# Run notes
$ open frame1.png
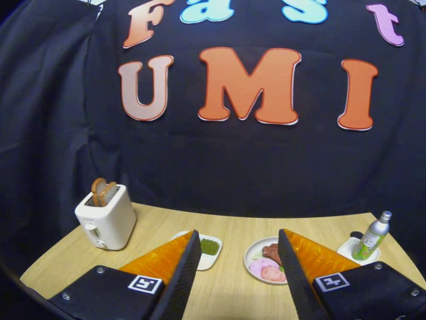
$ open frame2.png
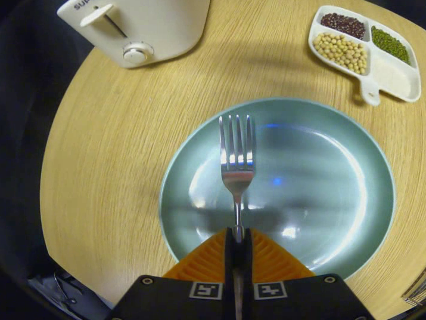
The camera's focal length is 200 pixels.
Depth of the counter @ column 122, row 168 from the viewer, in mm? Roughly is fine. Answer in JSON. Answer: {"value_mm": 200}
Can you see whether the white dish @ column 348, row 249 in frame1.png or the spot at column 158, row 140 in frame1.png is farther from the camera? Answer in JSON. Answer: {"value": "spot at column 158, row 140 in frame1.png"}
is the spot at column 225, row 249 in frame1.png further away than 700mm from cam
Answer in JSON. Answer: {"value": false}
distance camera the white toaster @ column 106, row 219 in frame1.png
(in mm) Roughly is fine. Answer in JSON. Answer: {"value_mm": 451}
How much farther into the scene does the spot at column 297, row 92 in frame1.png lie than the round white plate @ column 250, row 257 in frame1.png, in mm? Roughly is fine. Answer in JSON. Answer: {"value_mm": 109}
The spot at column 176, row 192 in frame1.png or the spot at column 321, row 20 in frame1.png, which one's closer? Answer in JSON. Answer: {"value": "spot at column 321, row 20 in frame1.png"}
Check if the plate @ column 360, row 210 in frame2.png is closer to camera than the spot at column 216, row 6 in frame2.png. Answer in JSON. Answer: {"value": true}
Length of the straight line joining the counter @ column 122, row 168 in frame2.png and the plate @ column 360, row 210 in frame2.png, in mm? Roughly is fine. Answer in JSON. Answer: {"value_mm": 244}
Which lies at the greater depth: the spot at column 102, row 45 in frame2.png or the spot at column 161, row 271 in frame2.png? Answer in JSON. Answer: {"value": "spot at column 161, row 271 in frame2.png"}
